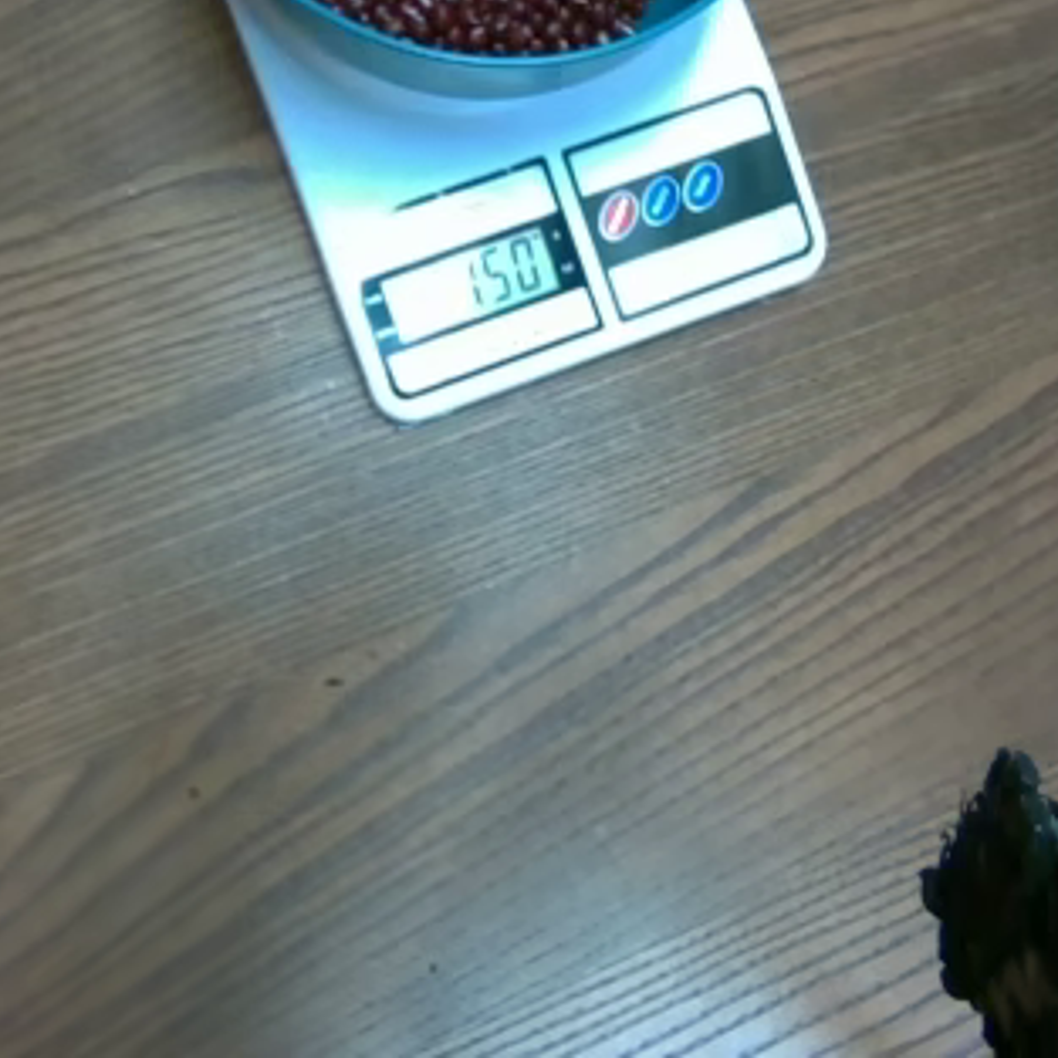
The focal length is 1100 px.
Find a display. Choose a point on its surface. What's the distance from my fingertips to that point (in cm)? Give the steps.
Where the fingertips would meet: at (445, 841), depth ≈ 9.5 cm
Display: at (495, 278), depth ≈ 33.6 cm
Forward = object depth − fingertip depth = 33.6 − 9.5 = 24.1 cm
Right of the fingertips ≈ 1.3 cm
Down from the fingertips ≈ -8.7 cm
Distance = √(forward² + right² + down²) = √(24.1² + 1.3² + (-8.7)²) = 25.7 cm
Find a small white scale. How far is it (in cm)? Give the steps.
Location: (583, 214)
Edge pixels: (298, 188), (753, 24)
Span in the image = √((753 − 298)² + (188 − 24)²) = 484 px
True span ≈ 15.1 cm
Depth = focal length × true span ÷ span in the image = 1100 × 15.1 ÷ 484 = 34.3 cm
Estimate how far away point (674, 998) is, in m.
0.337
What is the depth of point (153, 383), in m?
0.342
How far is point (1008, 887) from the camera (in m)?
0.092
